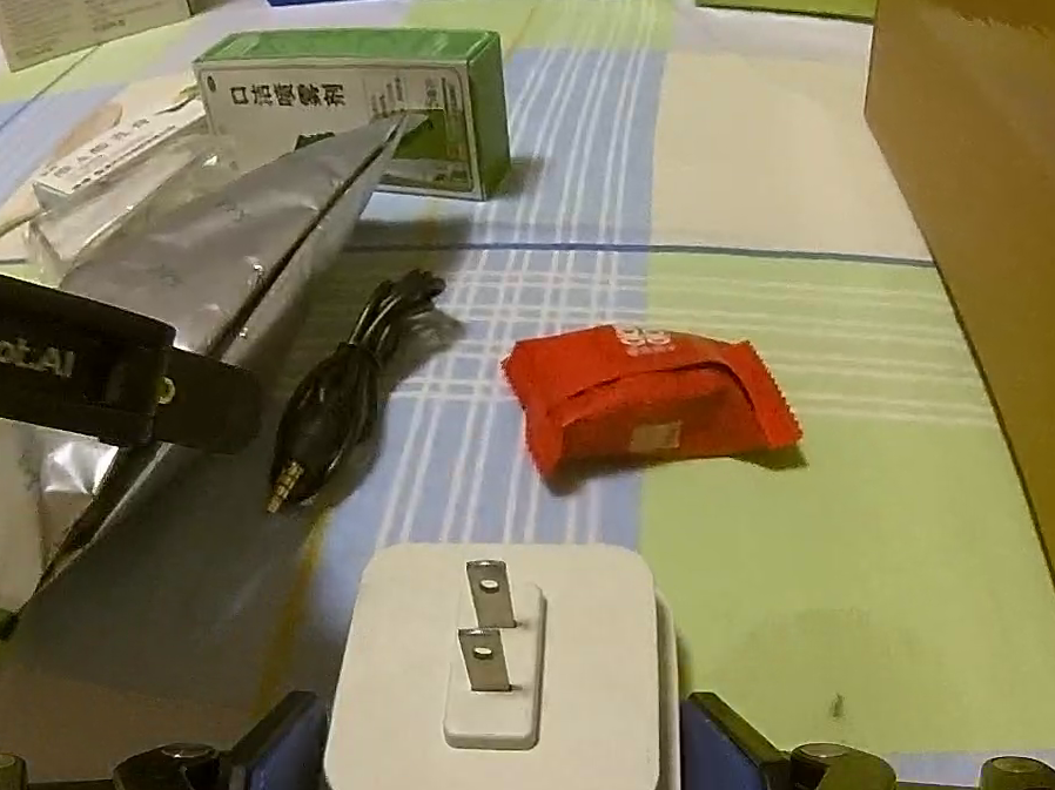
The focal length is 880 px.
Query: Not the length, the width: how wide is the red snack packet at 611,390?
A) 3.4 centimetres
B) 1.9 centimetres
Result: A
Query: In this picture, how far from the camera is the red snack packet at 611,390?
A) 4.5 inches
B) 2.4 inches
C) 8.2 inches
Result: C
